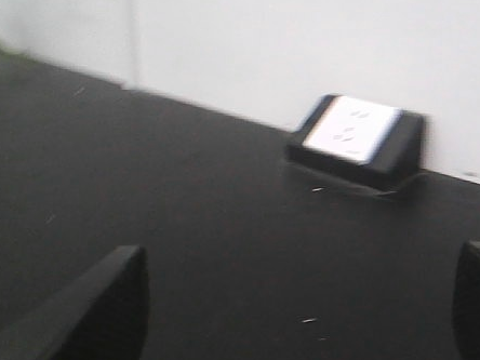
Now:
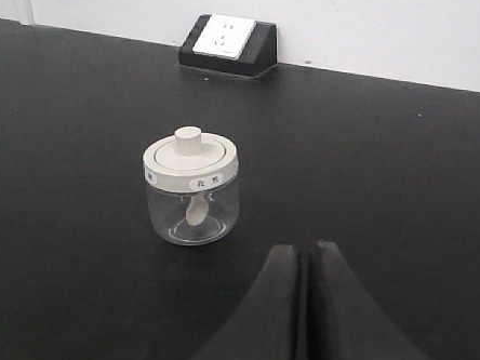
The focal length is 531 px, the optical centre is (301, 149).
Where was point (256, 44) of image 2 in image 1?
[396, 145]
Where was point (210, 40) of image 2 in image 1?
[332, 132]
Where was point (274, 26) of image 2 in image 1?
[425, 119]
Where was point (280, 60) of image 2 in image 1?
[428, 165]
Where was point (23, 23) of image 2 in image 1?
[131, 84]
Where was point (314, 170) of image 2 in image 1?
out of view
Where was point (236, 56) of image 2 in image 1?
[363, 160]
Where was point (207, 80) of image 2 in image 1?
[318, 191]
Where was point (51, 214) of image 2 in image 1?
out of view
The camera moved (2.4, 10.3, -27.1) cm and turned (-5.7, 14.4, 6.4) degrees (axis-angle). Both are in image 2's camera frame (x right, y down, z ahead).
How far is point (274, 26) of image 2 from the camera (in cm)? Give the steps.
In image 1: (425, 119)
Lens distortion: small
With the camera's turn undone = (425, 119) rotated by (5.7, -14.4, -6.4) degrees = (283, 61)
Disparity in y = 61 - 26 = 35 px
Pixels from centre = 61 - 149 = -88 px
Depth = (focal length × move down - pixels from centre × move ahead) / disparity = (531 × 10.3 - (-88) × (-27.1)) / 35 = (5469.3 - 2384.8) / 35 = 3084.5 / 35 = 88.1 cm
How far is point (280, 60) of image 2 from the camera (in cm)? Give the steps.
In image 1: (428, 165)
Lens distortion: small
With the camera's turn undone = (428, 165) rotated by (5.7, -14.4, -6.4) degrees = (291, 106)
Disparity in y = 106 - 60 = 46 px
Pixels from centre = 106 - 149 = -43 px
Depth = (focal length × move down - pixels from centre × move ahead) / disparity = (531 × 10.3 - (-43) × (-27.1)) / 46 = (5469.3 - 1165.3) / 46 = 4304 / 46 = 93.6 cm
